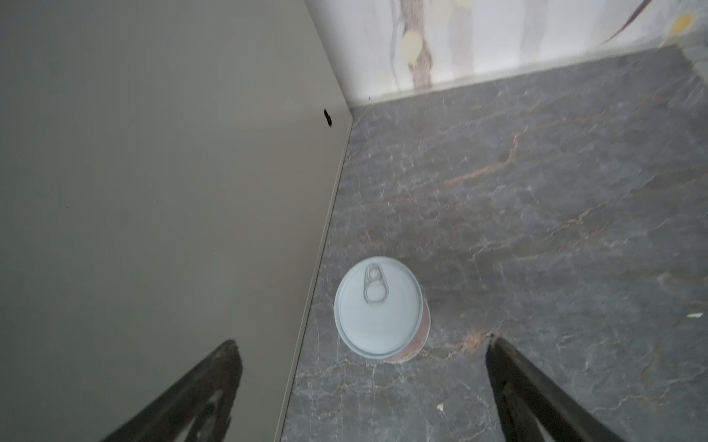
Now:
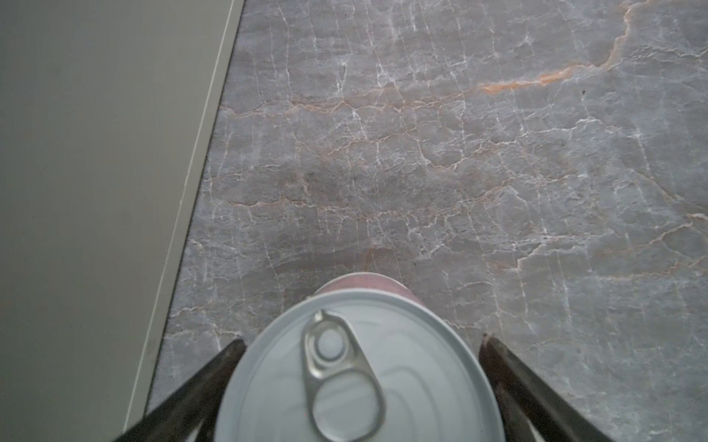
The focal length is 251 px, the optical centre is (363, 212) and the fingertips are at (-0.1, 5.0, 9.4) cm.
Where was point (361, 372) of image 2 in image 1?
[382, 278]
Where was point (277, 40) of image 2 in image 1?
[355, 181]
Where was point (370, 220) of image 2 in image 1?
[398, 246]
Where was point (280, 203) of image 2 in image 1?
[358, 244]
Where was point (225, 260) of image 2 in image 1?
[336, 271]
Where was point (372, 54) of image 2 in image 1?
[395, 179]
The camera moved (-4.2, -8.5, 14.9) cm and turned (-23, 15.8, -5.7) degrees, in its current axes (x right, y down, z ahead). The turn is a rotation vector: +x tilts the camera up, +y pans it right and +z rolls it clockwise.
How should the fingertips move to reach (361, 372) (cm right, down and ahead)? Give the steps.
Match in image 1: (382, 278)
Lens distortion: small
Without the rotation = (382, 278) rotated by (23, -15.8, 5.7) degrees = (310, 173)
Shift in y = 173 - 372 = -199 px
Pixels from centre = 173 - 212 = -39 px
Depth = (focal length * move down - pixels from centre * move ahead) / shift = (251 * (-8.5) - (-39) * 14.9) / (-199) = (-2133.5 - (-581.1)) / (-199) = -1552.4 / (-199) = 7.8 cm
Right of the camera ~ -0.1 cm
Down from the camera ~ 4.7 cm
Offset = (right, down, depth) - fingertips = (-0.1, 4.7, 7.8) - (-0.1, 5.0, 9.4) = (0.0, -0.3, -1.6) cm
If I closed now, would that point be between the fingertips? maybe
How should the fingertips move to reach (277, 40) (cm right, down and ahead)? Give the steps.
Match in image 1: (355, 181)
Lens distortion: small, but non-square pixels can throw off triangulation
Depth ~ 15.4 cm
Right of the camera ~ -5.3 cm
Down from the camera ~ -9.9 cm
Offset = (right, down, depth) - fingertips = (-5.3, -9.9, 15.4) - (-0.1, 5.0, 9.4) = (-5.2, -14.9, 6.0) cm
If I closed now, would that point be between the fingertips? no
